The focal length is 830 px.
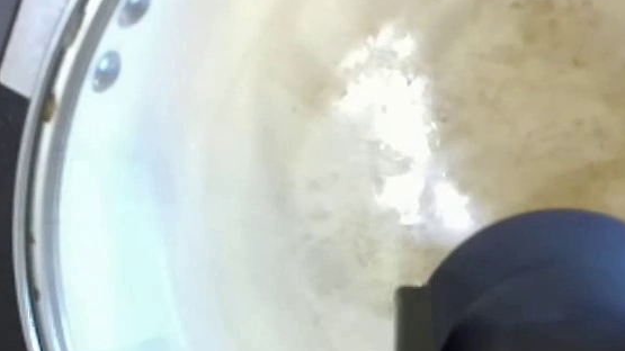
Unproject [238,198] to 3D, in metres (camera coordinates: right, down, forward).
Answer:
(-0.023, 0.008, 0.272)

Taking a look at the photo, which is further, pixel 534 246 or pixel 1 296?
pixel 1 296

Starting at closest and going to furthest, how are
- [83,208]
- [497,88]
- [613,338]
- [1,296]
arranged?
1. [613,338]
2. [83,208]
3. [497,88]
4. [1,296]

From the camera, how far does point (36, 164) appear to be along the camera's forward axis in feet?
0.698

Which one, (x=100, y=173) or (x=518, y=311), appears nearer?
(x=518, y=311)

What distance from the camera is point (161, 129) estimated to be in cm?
24.8

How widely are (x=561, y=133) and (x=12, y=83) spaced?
15.9cm

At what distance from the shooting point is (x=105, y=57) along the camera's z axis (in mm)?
218

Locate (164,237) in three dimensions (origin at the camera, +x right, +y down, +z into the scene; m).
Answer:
(-0.044, 0.019, 0.258)

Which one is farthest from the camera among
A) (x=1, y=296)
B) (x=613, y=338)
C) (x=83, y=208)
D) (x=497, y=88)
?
(x=1, y=296)

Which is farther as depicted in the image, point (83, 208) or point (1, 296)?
point (1, 296)

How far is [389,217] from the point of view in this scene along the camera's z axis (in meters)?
0.275

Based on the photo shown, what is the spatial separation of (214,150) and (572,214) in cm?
13.0

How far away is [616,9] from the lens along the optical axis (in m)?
0.249

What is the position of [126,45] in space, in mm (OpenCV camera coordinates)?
(-46, -32, 221)

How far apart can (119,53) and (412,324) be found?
11.5 centimetres

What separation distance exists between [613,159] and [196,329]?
14.5cm

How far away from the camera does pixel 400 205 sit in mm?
274

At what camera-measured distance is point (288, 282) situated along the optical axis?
0.280 metres

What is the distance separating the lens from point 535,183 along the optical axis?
0.264 metres

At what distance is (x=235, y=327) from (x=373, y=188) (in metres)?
0.065

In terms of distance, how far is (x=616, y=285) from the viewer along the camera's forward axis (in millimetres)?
150

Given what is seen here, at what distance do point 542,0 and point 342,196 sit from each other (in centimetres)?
8.8
